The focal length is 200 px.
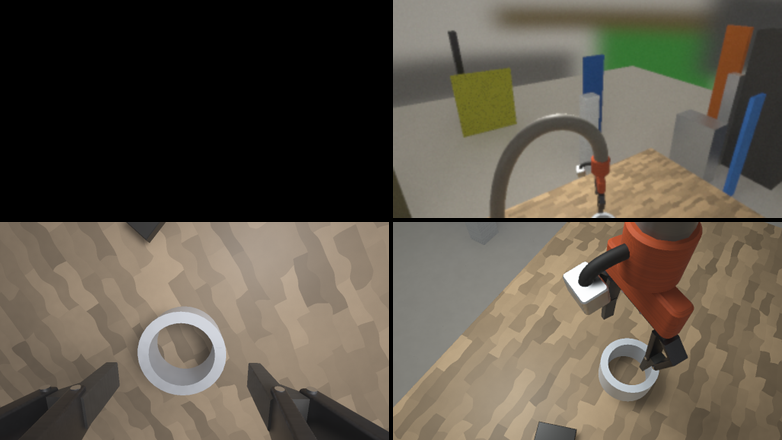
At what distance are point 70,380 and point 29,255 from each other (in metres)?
0.177

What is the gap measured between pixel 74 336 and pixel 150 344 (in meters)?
0.126

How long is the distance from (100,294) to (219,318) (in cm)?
16.0

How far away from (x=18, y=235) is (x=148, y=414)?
29.4 cm

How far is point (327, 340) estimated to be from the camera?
0.883ft

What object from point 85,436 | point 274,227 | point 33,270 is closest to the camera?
point 274,227

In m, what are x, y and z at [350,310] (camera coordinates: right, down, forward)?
(0.201, -0.026, 0.259)

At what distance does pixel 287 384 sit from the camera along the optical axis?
0.286 meters

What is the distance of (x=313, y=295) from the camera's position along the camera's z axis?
25.6 centimetres

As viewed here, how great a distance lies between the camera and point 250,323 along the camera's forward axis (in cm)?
26.6

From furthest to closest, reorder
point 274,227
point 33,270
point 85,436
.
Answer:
point 85,436 → point 33,270 → point 274,227

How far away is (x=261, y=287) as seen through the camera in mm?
255

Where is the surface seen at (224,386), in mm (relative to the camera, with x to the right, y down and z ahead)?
(43, 80, 290)

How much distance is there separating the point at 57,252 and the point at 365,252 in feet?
1.247

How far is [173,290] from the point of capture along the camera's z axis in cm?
25.9

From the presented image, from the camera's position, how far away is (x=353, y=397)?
288 millimetres

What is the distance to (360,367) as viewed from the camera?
27.7 cm

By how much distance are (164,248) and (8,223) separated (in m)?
0.196

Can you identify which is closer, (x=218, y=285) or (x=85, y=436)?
(x=218, y=285)

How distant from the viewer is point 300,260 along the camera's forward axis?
24.6cm

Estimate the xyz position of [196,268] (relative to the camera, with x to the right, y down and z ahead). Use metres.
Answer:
(0.003, -0.079, 0.251)

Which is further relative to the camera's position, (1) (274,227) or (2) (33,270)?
(2) (33,270)
